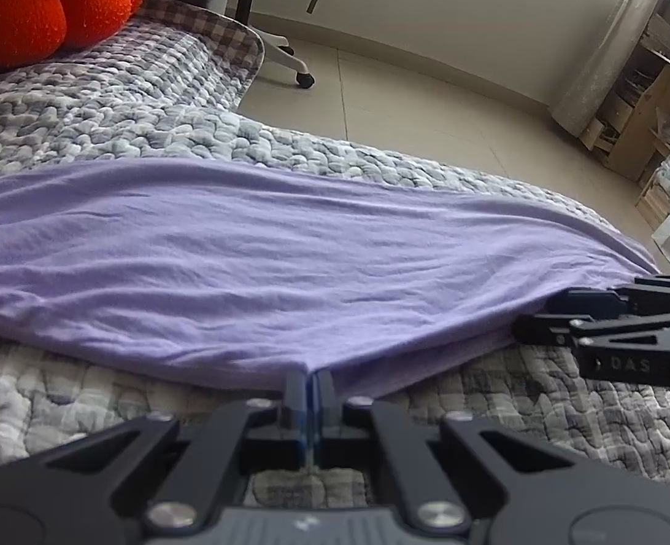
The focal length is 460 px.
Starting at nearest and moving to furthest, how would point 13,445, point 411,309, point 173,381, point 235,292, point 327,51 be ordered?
point 13,445 < point 173,381 < point 235,292 < point 411,309 < point 327,51

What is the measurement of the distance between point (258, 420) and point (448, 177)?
353 mm

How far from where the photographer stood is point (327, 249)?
0.274 m

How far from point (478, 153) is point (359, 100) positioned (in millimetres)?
478

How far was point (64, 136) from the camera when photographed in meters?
0.288

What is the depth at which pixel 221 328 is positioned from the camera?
0.207m

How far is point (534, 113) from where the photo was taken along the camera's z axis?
2254mm

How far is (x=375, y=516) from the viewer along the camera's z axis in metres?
0.061

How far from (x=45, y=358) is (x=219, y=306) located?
3.40 inches

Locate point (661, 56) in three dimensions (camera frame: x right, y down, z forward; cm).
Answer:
(163.7, -105.8, 165.8)

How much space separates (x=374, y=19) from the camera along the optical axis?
76.94 inches

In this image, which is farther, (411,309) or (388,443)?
(411,309)

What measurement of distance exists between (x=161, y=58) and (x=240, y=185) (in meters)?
0.336

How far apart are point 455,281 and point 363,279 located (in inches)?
2.54

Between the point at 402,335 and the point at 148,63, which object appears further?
the point at 148,63

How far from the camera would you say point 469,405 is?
0.227 metres

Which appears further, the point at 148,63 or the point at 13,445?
the point at 148,63

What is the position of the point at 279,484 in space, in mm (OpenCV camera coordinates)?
(-21, 85, 169)

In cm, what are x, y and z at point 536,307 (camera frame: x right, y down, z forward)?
(12.4, 2.1, 26.3)

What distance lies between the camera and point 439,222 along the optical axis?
33.6 centimetres

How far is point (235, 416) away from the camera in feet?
0.312

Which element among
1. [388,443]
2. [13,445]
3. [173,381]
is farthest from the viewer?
[173,381]

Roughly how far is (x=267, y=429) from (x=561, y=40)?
2.553 metres
